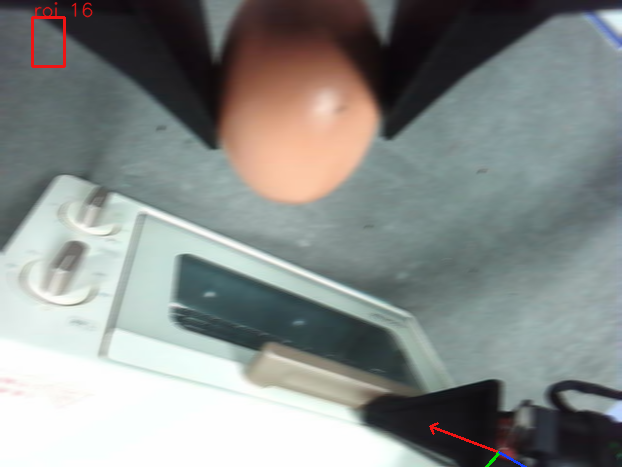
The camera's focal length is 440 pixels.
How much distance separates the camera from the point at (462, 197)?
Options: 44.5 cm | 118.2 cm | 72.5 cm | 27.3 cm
44.5 cm
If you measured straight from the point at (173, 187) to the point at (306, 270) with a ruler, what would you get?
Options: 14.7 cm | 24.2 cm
14.7 cm
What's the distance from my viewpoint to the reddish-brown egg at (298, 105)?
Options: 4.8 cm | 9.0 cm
9.0 cm
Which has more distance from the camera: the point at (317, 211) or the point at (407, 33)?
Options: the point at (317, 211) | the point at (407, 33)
the point at (317, 211)
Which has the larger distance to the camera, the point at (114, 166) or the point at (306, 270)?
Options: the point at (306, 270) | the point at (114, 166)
the point at (306, 270)
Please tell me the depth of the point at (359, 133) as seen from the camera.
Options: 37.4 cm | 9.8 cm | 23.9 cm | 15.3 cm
9.8 cm
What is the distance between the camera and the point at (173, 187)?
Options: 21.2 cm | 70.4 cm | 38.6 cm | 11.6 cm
38.6 cm
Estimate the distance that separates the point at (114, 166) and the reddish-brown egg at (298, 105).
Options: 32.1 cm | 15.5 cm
32.1 cm
